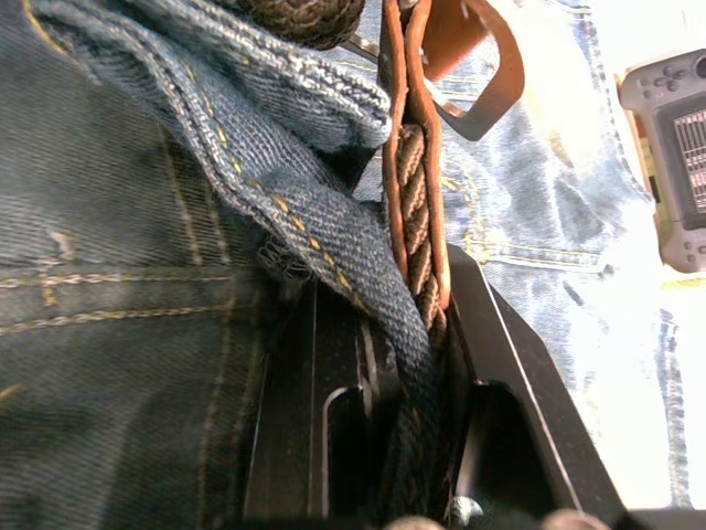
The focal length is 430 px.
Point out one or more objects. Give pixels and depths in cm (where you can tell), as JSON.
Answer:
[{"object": "buckle", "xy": [469, 77]}, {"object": "braided belt", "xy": [413, 210], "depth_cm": 6.6}]

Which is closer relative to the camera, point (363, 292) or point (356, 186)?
point (363, 292)

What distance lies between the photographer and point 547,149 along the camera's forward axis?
0.250 m

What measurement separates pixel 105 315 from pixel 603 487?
0.274 feet

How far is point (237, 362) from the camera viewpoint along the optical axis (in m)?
0.092

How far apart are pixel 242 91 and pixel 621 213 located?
11.53 inches

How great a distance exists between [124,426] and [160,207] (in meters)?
0.043

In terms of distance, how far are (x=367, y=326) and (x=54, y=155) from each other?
0.228 feet

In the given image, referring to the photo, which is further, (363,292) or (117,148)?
(117,148)

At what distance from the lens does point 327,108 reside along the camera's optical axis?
6.5cm

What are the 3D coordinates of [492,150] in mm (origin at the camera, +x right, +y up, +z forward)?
(70, 55, 213)

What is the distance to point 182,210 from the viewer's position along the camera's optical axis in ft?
0.303

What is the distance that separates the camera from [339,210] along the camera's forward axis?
66 millimetres

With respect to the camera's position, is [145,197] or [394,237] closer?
[394,237]

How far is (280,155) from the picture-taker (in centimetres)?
6.7

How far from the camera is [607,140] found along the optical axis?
34.2 centimetres

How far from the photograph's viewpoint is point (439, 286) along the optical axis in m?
0.066

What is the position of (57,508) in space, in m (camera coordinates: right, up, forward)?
(-0.047, -0.040, 0.069)
